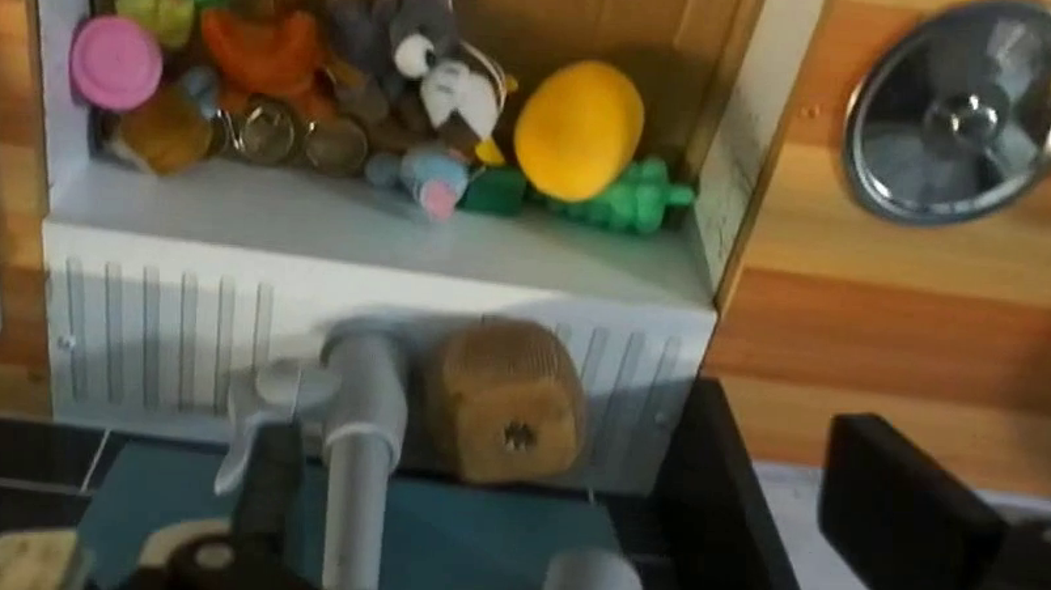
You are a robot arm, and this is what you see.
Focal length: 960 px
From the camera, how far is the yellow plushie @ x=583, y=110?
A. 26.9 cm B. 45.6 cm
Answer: B. 45.6 cm
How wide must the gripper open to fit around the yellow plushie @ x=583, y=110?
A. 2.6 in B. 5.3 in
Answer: A. 2.6 in
